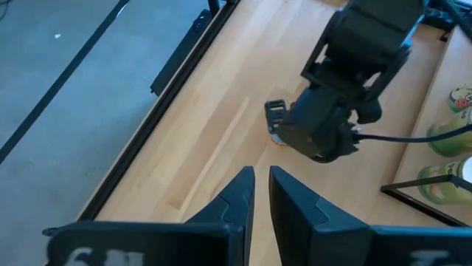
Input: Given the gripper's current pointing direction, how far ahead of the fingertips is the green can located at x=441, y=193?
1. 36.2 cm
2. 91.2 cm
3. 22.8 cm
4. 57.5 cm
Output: 3
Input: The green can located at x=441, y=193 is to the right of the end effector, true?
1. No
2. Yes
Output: 2
